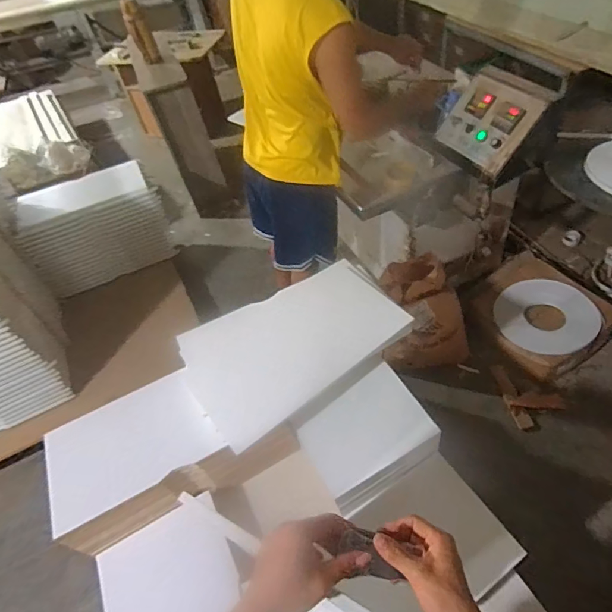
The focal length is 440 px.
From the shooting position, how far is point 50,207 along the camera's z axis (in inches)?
87.30

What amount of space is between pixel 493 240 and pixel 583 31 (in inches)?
30.87

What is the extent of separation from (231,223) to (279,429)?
1720mm

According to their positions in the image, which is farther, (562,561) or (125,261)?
(125,261)

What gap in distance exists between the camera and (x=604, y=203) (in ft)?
3.93

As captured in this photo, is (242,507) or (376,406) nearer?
(376,406)

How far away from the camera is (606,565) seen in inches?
51.77

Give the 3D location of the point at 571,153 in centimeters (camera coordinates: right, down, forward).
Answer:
(86.3, -49.4, 131.8)

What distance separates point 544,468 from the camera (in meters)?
1.52

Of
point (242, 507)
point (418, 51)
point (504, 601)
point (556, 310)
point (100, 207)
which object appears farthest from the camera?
point (100, 207)

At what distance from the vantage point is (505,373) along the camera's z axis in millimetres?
1770

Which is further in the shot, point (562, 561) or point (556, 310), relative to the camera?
point (556, 310)

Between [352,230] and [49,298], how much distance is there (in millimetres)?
1462

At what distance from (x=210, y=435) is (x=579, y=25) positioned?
1.75 metres

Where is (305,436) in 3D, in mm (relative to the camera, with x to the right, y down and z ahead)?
(5, 335, 1119)

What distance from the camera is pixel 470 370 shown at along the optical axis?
181.8 centimetres

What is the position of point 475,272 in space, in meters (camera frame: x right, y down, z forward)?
(0.760, -0.149, 1.863)

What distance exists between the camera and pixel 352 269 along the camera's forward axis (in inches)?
54.88

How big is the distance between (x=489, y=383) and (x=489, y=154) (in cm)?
98.9

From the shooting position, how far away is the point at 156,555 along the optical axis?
1147 millimetres

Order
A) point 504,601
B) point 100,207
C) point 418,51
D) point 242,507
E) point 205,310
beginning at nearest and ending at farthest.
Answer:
1. point 504,601
2. point 242,507
3. point 418,51
4. point 100,207
5. point 205,310

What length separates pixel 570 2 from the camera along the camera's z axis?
1387mm

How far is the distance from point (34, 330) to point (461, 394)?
5.593 feet
